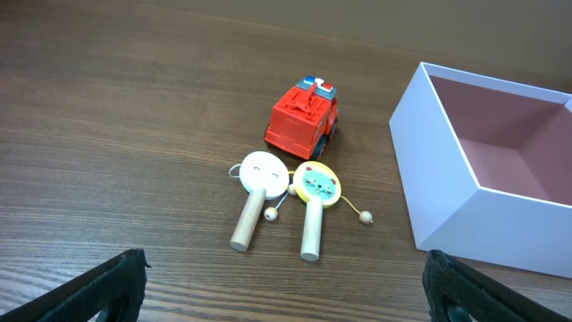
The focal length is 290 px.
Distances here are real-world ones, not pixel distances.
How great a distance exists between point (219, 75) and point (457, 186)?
32.8 centimetres

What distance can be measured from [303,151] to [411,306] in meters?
0.162

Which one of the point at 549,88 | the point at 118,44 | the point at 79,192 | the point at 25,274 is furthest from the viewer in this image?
the point at 549,88

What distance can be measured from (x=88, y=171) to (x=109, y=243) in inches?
3.25

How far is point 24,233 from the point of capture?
0.219m

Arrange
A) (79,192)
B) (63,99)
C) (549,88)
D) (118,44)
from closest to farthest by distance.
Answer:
(79,192)
(63,99)
(118,44)
(549,88)

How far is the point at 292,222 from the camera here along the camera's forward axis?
0.871 ft

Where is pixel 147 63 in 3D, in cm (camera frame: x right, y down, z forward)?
(-19.3, -13.6, 40.2)

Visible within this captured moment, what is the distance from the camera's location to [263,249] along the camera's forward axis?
0.242 meters

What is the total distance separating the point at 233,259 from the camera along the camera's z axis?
23.3cm

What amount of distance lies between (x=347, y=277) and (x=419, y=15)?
0.520 meters

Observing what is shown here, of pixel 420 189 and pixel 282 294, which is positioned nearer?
pixel 282 294

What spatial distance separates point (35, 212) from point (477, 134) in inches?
19.55

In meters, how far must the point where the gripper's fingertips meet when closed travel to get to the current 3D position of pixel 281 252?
0.155

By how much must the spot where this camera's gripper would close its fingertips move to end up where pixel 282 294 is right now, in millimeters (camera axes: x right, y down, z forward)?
(-2, 68, 125)

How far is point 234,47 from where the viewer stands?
0.476 m

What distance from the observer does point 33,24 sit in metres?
0.425

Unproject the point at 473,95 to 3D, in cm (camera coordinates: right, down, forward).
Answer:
(22.9, -8.1, 35.3)

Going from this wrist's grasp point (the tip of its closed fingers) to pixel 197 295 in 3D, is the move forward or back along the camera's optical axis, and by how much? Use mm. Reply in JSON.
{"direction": "forward", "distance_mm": 115}

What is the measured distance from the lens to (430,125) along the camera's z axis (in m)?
0.281

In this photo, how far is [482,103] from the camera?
1.180ft

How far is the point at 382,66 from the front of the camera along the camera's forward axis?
0.518 meters

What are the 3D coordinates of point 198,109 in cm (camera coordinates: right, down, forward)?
(-10.7, -6.3, 35.3)

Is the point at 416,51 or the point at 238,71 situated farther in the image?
the point at 416,51

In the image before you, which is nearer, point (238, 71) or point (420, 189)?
point (420, 189)

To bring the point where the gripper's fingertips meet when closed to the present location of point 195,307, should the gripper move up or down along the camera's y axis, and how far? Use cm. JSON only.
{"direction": "down", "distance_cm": 6.9}

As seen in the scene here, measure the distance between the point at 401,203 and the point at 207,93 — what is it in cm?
27.0
